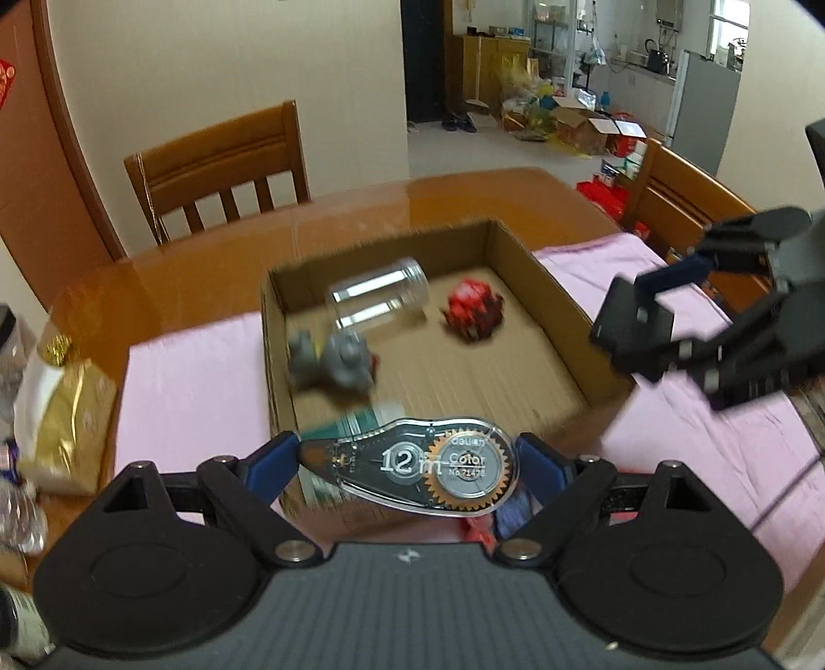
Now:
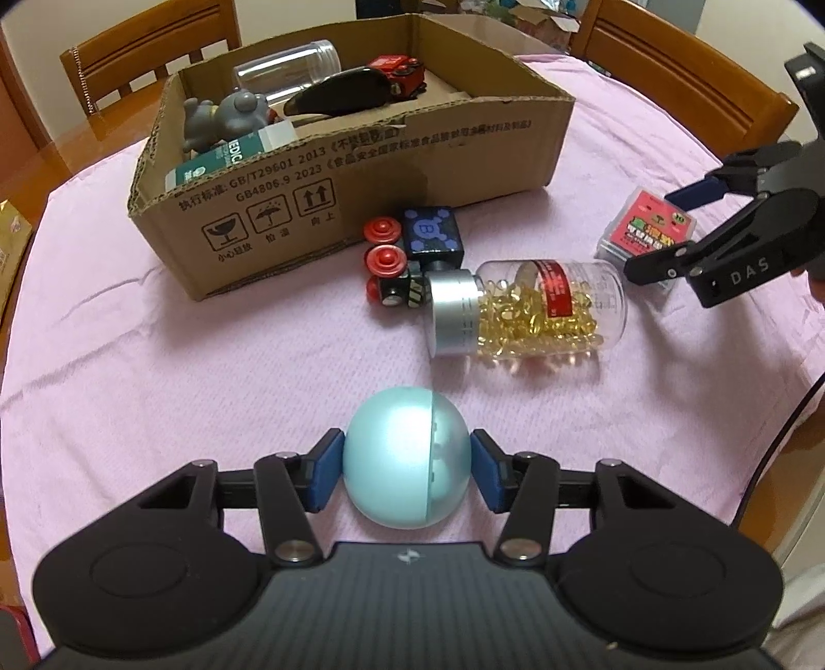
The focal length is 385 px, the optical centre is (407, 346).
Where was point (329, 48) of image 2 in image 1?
[417, 270]
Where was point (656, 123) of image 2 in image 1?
[699, 318]
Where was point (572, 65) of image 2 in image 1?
[627, 248]
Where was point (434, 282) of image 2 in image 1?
hidden
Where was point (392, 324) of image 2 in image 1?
hidden
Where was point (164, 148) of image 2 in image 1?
[280, 402]
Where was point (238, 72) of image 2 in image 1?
[333, 294]
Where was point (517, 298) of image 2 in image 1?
hidden
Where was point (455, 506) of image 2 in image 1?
out of view
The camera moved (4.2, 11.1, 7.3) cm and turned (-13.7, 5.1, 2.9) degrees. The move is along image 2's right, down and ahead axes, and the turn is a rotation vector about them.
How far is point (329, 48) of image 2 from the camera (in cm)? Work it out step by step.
Match in image 1: (417, 270)
Lens distortion: too large to triangulate
Estimated depth ≈ 25.2 cm
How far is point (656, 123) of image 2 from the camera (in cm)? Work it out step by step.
Match in image 1: (699, 318)
Lens distortion: too large to triangulate
Estimated depth ≈ 31.7 cm
